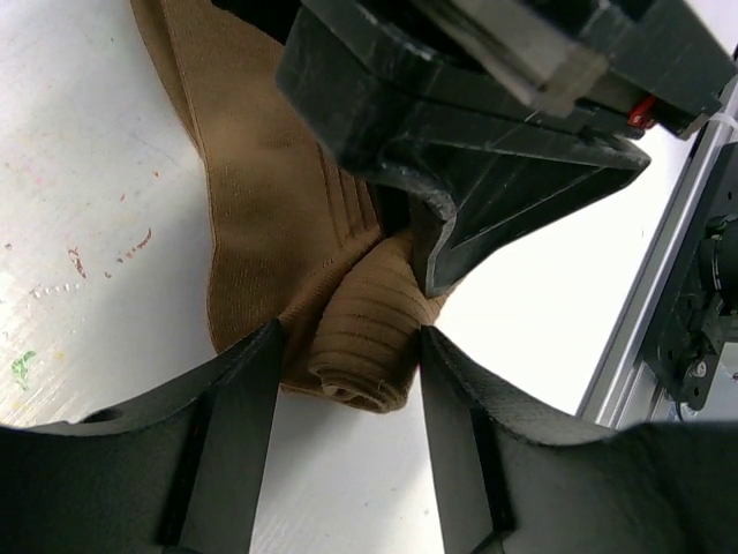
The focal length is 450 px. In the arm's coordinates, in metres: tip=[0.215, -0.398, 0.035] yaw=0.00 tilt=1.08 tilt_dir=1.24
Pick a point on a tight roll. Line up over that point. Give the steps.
Tight roll: at (363, 346)
Spot straight below the gripper: (349, 333)
Gap right in the image ≈ -0.001 m
Gap up in the image ≈ -0.004 m
Image right, in the arm's axes = (cos(yaw), sin(yaw)) = (cos(0.00), sin(0.00)) = (1.000, 0.000)
Image up, in the arm's axes = (-sin(yaw), cos(yaw)) = (0.000, 1.000)
Move = gap right × image right + gap up × image up = -0.001 × (1.000, 0.000) + (-0.004) × (0.000, 1.000) = (-0.001, -0.004) m
New position = tip + move = (0.215, -0.398) + (-0.001, -0.004) = (0.214, -0.402) m
Distance to move = √((-0.001)² + (-0.004)²) = 0.004 m
Lined up already (within 0.02 m)? 0.004 < 0.02, so yes
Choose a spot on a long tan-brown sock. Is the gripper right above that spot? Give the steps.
Long tan-brown sock: at (265, 208)
Spot straight below the gripper: (349, 333)
Gap right in the image ≈ -0.025 m
Gap up in the image ≈ 0.042 m
Image right, in the arm's axes = (cos(yaw), sin(yaw)) = (cos(0.00), sin(0.00)) = (1.000, 0.000)
Image up, in the arm's axes = (-sin(yaw), cos(yaw)) = (0.000, 1.000)
Move = gap right × image right + gap up × image up = -0.025 × (1.000, 0.000) + 0.042 × (0.000, 1.000) = (-0.025, 0.042) m
New position = tip + move = (0.215, -0.398) + (-0.025, 0.042) = (0.190, -0.356) m
Distance to move = √((-0.025)² + 0.042²) = 0.049 m
Lined up (within 0.02 m)? 0.049 ≥ 0.02, so no
